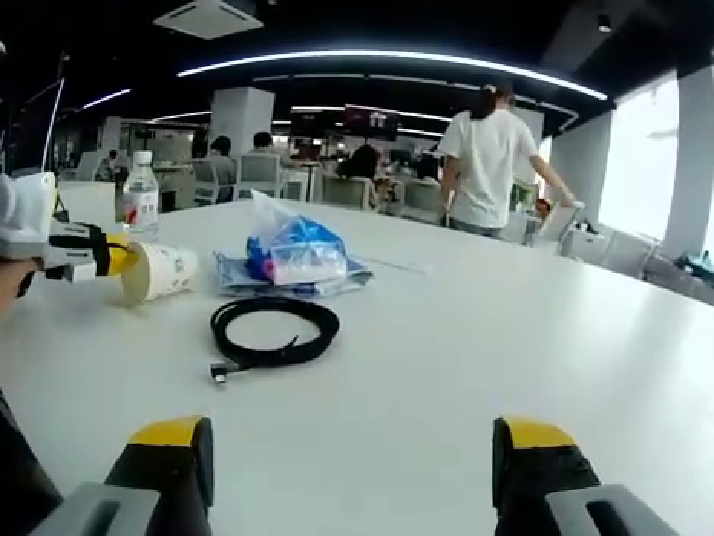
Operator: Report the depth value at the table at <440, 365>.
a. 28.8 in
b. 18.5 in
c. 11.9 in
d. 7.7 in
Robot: c.
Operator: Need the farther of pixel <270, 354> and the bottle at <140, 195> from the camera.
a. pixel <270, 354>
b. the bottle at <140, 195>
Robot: b.
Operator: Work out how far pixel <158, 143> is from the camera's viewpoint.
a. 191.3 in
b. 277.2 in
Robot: a.
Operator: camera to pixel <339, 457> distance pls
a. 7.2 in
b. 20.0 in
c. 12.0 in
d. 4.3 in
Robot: a.
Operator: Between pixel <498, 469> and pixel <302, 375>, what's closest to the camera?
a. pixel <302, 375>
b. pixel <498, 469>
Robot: b.
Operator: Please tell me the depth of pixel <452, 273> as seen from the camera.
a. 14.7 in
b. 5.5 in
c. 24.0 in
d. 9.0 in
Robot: c.
